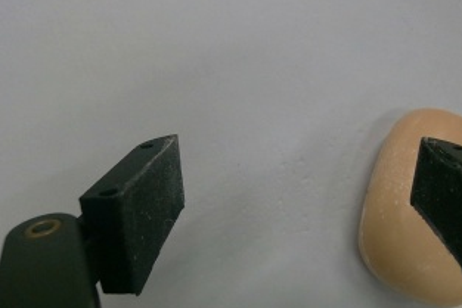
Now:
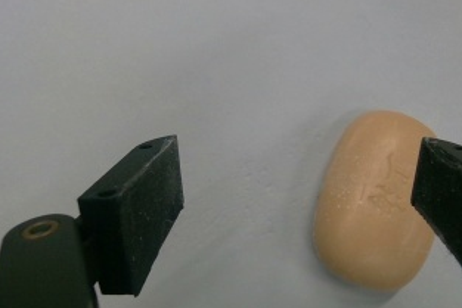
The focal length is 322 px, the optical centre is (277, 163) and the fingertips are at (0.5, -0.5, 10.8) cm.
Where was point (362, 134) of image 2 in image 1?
[412, 131]
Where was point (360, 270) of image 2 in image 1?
[420, 278]
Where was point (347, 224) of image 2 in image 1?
[406, 223]
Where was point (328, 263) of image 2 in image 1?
[380, 268]
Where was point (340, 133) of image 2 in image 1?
[386, 130]
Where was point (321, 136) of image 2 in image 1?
[362, 131]
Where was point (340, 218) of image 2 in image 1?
[397, 216]
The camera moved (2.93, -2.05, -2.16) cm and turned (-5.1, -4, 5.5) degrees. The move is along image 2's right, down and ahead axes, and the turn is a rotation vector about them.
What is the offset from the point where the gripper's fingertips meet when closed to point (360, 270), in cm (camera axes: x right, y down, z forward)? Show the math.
Same point in image 1: (420, 278)
Lens distortion: small
With the camera's turn undone = (420, 278) rotated by (5.1, 4, -5.5) degrees = (453, 235)
Shift in x = 453 - 360 = 93 px
Pixels from centre = 453 - 277 = 176 px
Depth = (focal length × move right - pixels from centre × move ahead) / shift = (322 × 2.93 - 176 × (-2.16)) / 93 = (943.46 - (-380.16)) / 93 = 1323.62 / 93 = 14.2 cm
Right of the camera = (x - centre x) × depth / focal length = (360 - 277) × 14.2 / 322 = 3.7 cm
Down from the camera = (y - centre y) × depth / focal length = (270 - 163) × 14.2 / 322 = 4.7 cm
From the fingertips = (right, down, depth) - fingertips = (3.7, 4.7, 14.2) - (0.5, -0.5, 10.8) = (3.2, 5.2, 3.4) cm
Between the fingers? no
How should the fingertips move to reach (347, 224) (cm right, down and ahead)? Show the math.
Same point in image 1: (406, 223)
Lens distortion: small
With the camera's turn undone = (406, 223) rotated by (5.1, 4, -5.5) degrees = (435, 181)
Shift in x = 435 - 347 = 88 px
Pixels from centre = 435 - 277 = 158 px
Depth = (focal length × move right - pixels from centre × move ahead) / shift = (322 × 2.93 - 158 × (-2.16)) / 88 = (943.46 - (-341.28)) / 88 = 1284.74 / 88 = 14.6 cm
Right of the camera = (x - centre x) × depth / focal length = (347 - 277) × 14.6 / 322 = 3.2 cm
Down from the camera = (y - centre y) × depth / focal length = (224 - 163) × 14.6 / 322 = 2.8 cm
From the fingertips = (right, down, depth) - fingertips = (3.2, 2.8, 14.6) - (0.5, -0.5, 10.8) = (2.7, 3.3, 3.8) cm
Between the fingers? no
